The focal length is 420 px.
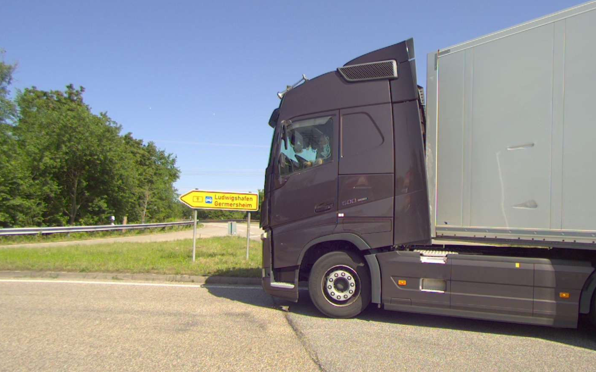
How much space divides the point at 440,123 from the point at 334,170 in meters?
1.87

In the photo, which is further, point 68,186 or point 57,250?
point 68,186

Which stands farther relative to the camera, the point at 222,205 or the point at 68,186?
the point at 68,186

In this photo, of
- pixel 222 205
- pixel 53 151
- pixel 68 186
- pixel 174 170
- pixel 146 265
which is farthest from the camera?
pixel 174 170

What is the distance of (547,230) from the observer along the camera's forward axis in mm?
5322

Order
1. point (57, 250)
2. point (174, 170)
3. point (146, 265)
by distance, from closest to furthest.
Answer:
point (146, 265)
point (57, 250)
point (174, 170)

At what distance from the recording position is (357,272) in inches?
241

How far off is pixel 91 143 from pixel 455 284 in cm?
2926

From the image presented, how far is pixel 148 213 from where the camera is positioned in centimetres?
6789

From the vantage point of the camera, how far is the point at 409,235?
19.2ft

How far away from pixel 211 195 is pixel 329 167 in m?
6.58

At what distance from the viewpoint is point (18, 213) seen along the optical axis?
26.4 meters

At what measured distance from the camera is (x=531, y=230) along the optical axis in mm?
5458

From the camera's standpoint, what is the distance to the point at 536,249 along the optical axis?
7.00 m

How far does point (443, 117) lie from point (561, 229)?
92.4 inches

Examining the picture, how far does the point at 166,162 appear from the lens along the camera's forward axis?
3197 inches

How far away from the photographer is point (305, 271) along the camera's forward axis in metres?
6.61

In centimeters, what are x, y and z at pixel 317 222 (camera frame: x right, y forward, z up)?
(31, 639, -54)

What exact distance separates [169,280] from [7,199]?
2281 centimetres

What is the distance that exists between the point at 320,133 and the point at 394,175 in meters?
2.10

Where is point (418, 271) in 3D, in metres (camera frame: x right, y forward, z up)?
(1.70, 5.78, -1.16)

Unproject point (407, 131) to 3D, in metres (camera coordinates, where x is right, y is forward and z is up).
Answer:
(1.57, 6.01, 0.76)

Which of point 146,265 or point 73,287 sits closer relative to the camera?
point 73,287
